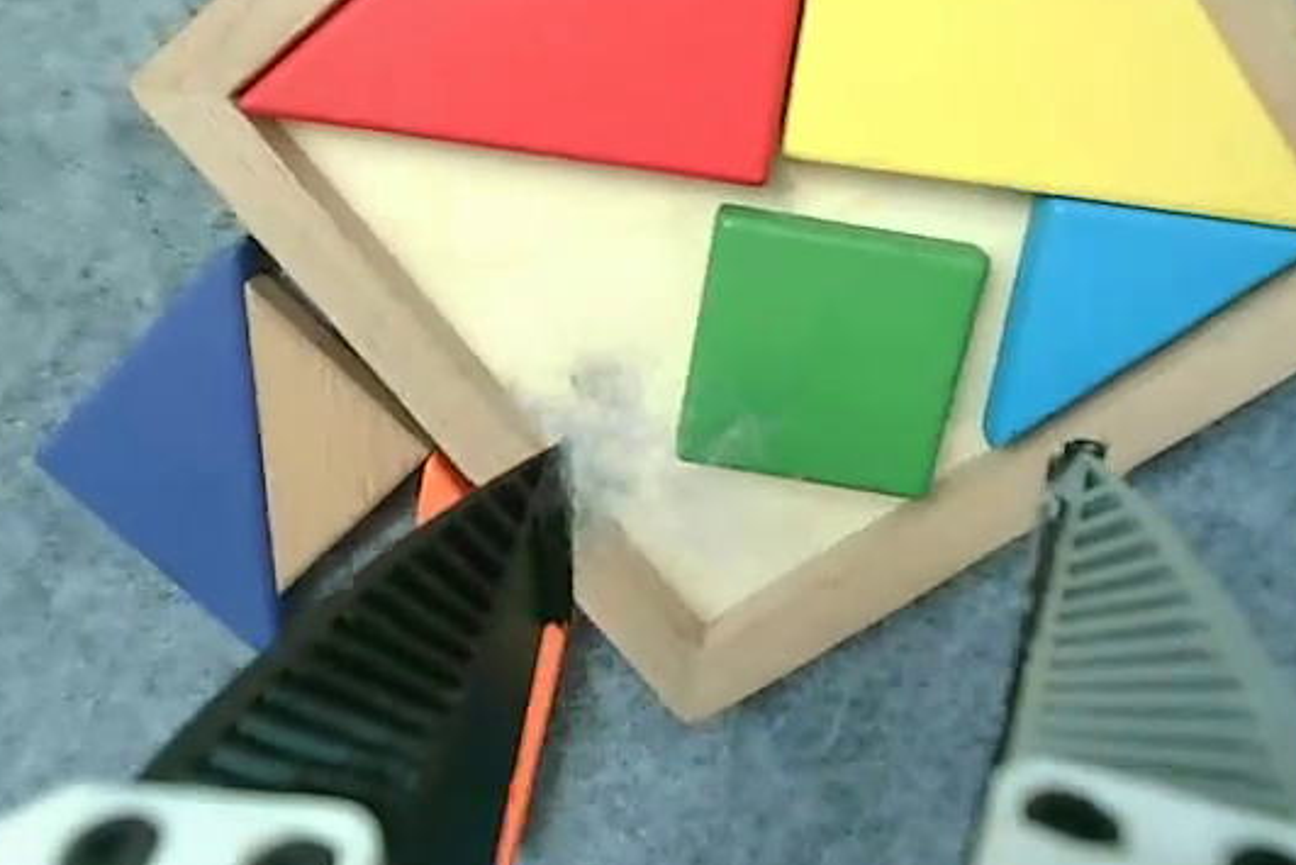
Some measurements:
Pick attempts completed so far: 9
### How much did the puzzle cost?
I can't tell the puzzle's price from a photo.

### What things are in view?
Wooden frame, colourful flat shaped pieces, gripper fingers, grey-blue surface

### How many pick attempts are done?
9 pick attempts

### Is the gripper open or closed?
It's open

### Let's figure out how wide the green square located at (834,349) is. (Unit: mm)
36

